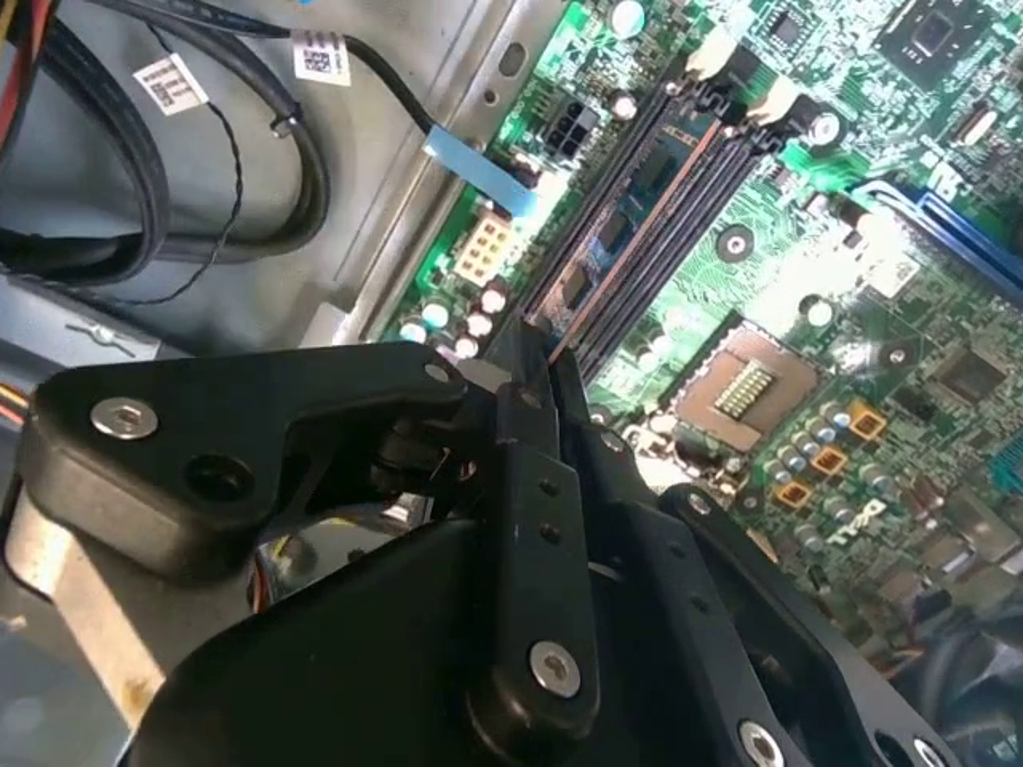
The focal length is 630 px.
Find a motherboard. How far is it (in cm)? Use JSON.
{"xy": [769, 248], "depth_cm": 19.6}
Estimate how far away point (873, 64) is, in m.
0.171
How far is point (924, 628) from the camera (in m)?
0.237
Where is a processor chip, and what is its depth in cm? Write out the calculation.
Pixel: (737, 395)
Edge pixels: (710, 434), (779, 344)
Size in the image = √((779 - 710)² + (434 - 344)²) = 113 px
Actual size ≈ 3.9 cm
Distance = focal length × actual size / size in the image = 630 × 3.9 / 113 = 21.7 cm
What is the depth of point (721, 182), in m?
0.180
